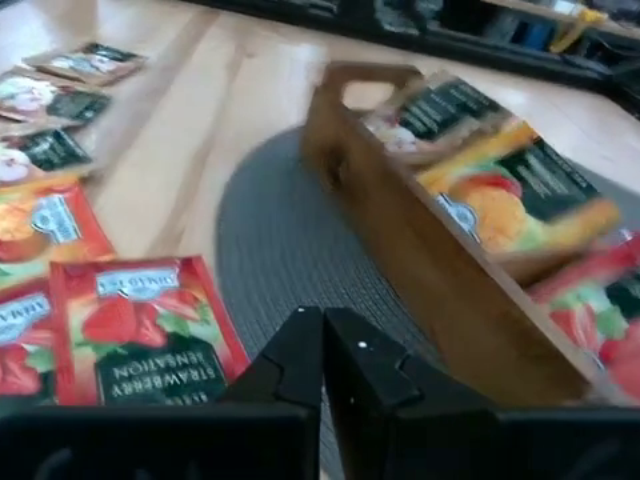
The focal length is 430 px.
<question>The point at (352, 164) vs the point at (126, 238): how much deeper into the scene is the first? Use centimeters. A rough figure will do. Format: JSON</question>
<answer>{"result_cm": 5}</answer>
<question>Estimate how far from the lens the point at (39, 278) is. Use centimeters. A rough figure will do. Format: JSON</question>
<answer>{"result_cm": 16}</answer>
<question>Do you think the point at (362, 363) or the point at (90, 79) is closer to the camera? Format: JSON</question>
<answer>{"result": "point at (362, 363)"}</answer>
<question>Tell me the distance from the camera to the point at (131, 224). Use centimeters. A rough figure will do. Format: JSON</question>
<answer>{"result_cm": 21}</answer>
<question>Give me the depth of the point at (567, 76). Use centimeters. A rough figure will do. Format: JSON</question>
<answer>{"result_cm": 62}</answer>
